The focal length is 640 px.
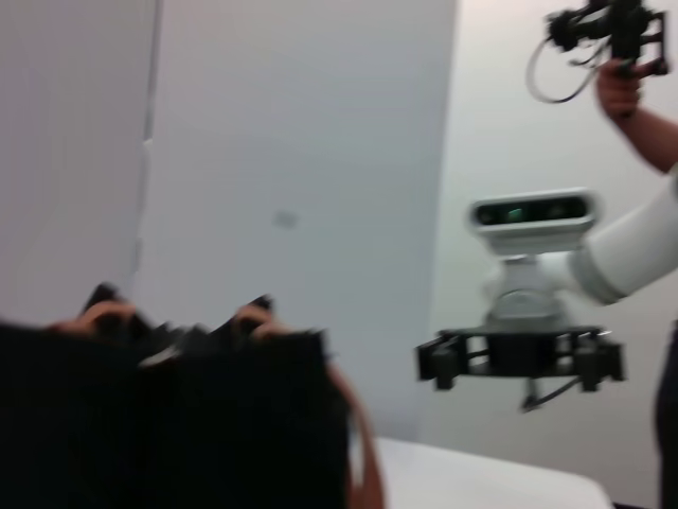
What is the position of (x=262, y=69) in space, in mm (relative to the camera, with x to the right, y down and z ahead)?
(-95, -258, 887)

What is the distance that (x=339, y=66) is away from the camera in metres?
0.88

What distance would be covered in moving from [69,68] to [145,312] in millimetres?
329

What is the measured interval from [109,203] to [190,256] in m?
0.13

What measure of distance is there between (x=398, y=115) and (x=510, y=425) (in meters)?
1.14

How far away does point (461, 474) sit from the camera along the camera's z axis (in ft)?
2.44

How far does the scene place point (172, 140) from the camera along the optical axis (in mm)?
891

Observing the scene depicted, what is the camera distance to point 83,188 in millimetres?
816

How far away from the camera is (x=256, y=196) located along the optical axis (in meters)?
0.89

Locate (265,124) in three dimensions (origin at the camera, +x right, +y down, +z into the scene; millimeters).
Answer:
(-91, -183, 887)

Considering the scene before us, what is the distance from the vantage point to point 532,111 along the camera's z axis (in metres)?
1.73

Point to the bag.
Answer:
[171,423]

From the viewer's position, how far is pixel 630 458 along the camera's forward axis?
5.684ft

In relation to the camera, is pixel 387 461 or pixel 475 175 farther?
pixel 475 175

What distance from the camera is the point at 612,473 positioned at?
1.74 meters

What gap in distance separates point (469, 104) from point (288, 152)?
1.00m

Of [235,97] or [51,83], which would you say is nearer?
[51,83]

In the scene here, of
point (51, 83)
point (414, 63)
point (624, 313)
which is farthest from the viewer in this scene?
point (624, 313)
